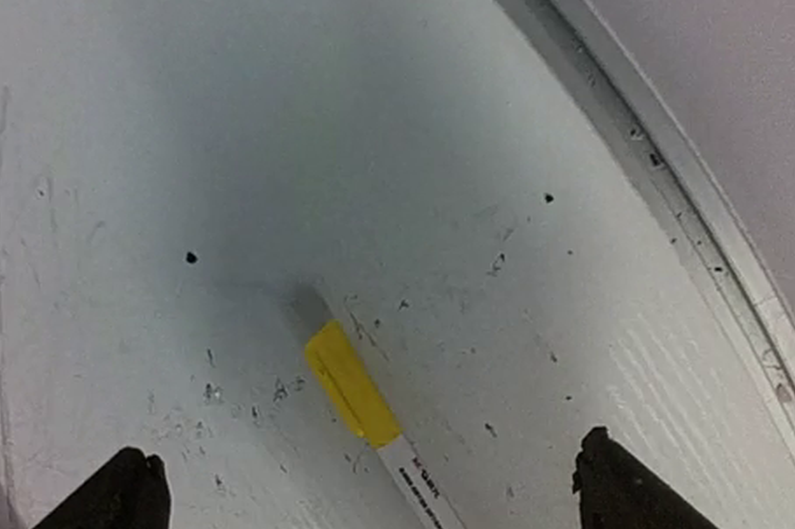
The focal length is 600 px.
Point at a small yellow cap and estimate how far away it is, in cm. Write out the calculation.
Position in the image: (330, 352)
Endpoints: (331, 399), (369, 376)
Apparent span = √((369 - 331)² + (399 - 376)²) = 44 px
Actual span ≈ 1.5 cm
Distance = focal length × actual span / apparent span = 600 × 1.5 / 44 = 20.5 cm
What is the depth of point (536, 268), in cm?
18.5
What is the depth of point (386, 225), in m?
0.195
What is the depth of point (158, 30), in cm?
21.9
